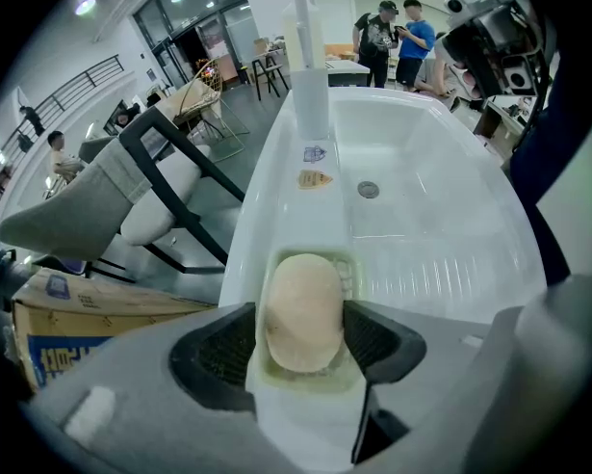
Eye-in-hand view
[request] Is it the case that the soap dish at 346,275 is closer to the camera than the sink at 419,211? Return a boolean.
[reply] True
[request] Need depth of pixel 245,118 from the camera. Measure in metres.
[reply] ~1.434 metres.
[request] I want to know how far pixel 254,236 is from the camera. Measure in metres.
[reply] ~0.131 metres.
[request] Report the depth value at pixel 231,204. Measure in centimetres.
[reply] ~84.5 centimetres.
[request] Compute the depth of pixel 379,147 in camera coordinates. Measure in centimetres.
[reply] ~37.1 centimetres.
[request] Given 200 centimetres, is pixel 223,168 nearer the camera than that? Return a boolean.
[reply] True
